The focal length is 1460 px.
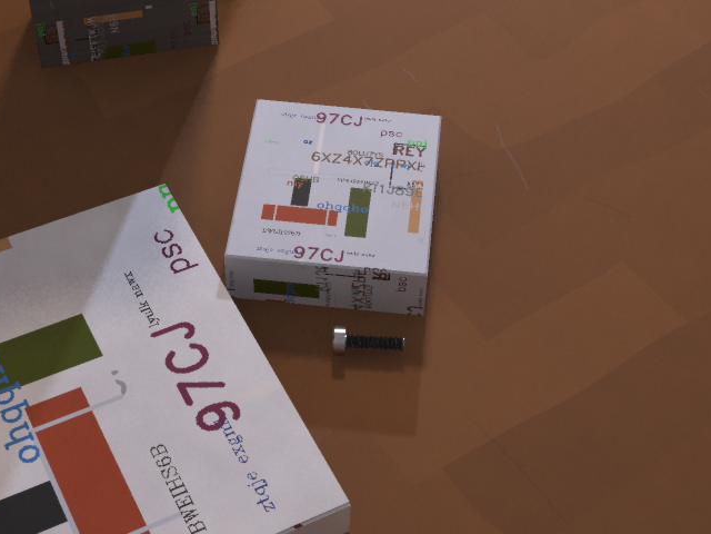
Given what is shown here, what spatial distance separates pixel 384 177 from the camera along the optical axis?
0.578 m

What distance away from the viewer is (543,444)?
0.530m

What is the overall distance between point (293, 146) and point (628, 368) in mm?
159

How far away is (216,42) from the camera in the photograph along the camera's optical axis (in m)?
0.661

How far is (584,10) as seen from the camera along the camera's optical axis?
686 mm

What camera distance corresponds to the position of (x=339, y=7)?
682 millimetres

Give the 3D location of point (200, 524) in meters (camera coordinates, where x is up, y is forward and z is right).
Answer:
(-0.085, 0.484, -0.051)

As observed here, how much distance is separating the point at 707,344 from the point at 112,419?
22.8cm

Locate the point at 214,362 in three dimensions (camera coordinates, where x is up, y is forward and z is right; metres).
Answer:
(-0.034, 0.527, -0.051)

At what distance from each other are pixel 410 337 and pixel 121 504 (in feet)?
0.436

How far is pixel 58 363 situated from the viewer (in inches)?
20.65

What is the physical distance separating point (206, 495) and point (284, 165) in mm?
149

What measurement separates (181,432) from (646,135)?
0.253 m

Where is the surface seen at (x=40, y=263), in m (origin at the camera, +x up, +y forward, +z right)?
(0.001, 0.554, -0.120)

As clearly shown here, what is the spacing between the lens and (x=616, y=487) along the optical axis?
0.519m

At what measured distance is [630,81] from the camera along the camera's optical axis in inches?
25.80

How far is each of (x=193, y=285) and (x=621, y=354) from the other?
16.5 centimetres

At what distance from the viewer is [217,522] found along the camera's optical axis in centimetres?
48.5
